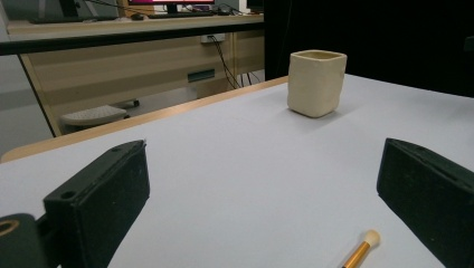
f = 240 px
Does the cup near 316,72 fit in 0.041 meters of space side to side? No.
